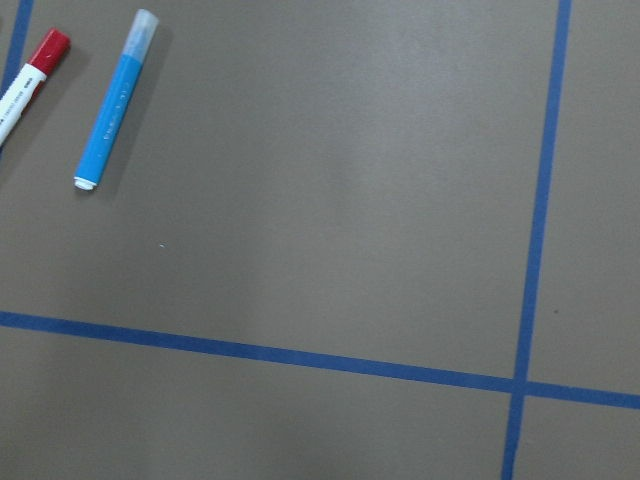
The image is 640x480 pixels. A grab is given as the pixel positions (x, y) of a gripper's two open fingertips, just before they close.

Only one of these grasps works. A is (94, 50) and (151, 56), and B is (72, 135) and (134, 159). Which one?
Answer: B

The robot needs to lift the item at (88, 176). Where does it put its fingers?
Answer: [[93, 101], [140, 115]]

